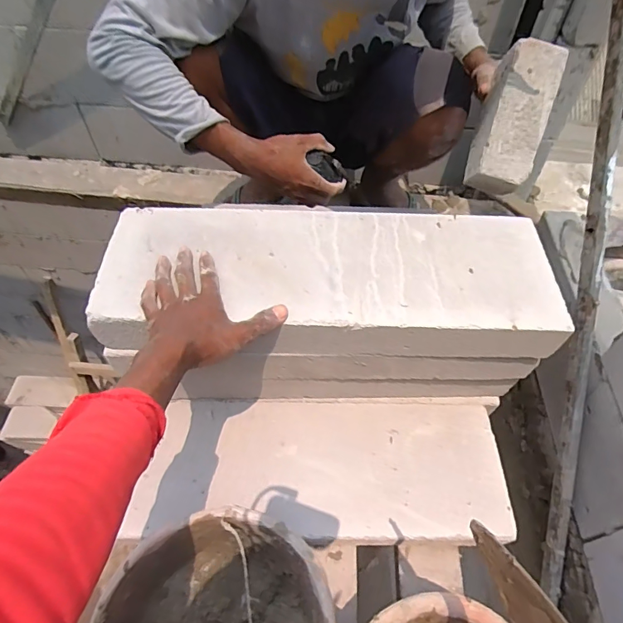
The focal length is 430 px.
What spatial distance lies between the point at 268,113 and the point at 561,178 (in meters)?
1.027

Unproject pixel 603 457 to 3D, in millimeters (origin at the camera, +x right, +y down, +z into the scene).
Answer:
(458, 229, 680)

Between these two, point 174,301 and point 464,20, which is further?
point 464,20

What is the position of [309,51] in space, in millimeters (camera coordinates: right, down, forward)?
(-3, -419, 700)

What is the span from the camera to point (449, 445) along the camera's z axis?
26.30 inches

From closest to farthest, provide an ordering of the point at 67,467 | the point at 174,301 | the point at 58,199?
the point at 67,467 → the point at 174,301 → the point at 58,199

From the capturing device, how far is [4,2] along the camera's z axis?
3.831 ft

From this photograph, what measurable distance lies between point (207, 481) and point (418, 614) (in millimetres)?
322

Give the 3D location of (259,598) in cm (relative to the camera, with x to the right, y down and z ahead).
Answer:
(-7.1, 39.2, 59.4)

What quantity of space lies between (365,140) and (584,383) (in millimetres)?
556

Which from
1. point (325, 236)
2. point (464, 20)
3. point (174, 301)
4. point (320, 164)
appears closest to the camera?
point (174, 301)

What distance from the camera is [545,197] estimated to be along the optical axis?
1.290m

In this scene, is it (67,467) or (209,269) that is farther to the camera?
(209,269)

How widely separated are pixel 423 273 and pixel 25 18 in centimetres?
132.6

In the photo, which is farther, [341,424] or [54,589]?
[341,424]

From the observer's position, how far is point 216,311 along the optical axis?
0.487 m

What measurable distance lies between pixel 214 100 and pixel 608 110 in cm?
60.3

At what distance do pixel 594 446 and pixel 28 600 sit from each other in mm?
780

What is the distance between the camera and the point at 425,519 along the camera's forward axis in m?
0.614

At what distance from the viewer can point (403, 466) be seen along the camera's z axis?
65.3 cm

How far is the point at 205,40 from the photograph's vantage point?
63.3 cm

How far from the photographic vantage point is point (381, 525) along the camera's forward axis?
0.607 meters

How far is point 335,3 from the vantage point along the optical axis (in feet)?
2.117
